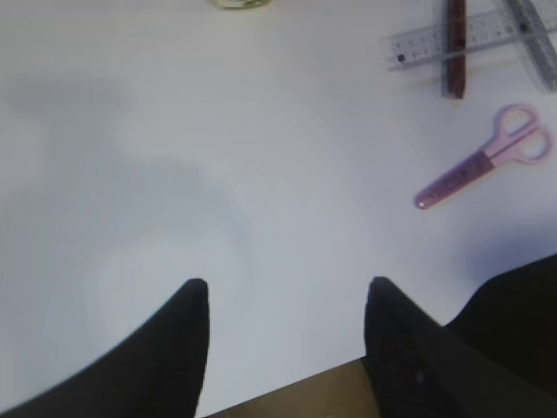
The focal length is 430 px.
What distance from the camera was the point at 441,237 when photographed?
0.364 m

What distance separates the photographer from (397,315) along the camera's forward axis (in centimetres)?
9.4

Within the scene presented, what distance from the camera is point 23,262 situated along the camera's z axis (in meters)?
0.385

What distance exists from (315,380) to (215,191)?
184 mm

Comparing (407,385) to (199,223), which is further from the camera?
(199,223)

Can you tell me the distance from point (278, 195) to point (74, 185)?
0.183m

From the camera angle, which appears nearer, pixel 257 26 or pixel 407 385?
pixel 407 385

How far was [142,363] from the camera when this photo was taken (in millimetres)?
77

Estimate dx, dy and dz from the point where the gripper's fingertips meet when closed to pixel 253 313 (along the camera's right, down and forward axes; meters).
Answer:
(-0.024, 0.071, 0.251)

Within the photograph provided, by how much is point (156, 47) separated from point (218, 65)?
0.059m

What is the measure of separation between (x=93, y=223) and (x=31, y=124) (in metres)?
0.106

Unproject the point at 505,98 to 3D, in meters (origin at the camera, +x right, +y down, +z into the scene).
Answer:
(0.191, -0.081, 0.364)

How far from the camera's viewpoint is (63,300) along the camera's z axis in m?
0.382

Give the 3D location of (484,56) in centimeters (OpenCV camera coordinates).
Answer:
(17.4, -11.8, 36.7)

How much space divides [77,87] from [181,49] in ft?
0.328

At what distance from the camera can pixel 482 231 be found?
14.27 inches

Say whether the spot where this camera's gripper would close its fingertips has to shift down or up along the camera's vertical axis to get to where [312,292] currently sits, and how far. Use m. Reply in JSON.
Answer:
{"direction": "down", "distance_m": 0.052}

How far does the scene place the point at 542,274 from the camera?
35.9cm

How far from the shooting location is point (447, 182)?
36.1 centimetres

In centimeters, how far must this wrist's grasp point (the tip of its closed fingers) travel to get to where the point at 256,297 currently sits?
25.9

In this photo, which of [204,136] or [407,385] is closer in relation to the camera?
[407,385]

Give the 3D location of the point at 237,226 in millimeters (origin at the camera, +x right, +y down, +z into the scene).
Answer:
(-37, 28, 374)

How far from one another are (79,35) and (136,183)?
0.143 m

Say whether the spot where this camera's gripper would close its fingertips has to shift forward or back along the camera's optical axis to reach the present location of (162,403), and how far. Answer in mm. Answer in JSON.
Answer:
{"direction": "back", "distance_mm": 41}

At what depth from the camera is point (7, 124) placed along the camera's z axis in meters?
0.390
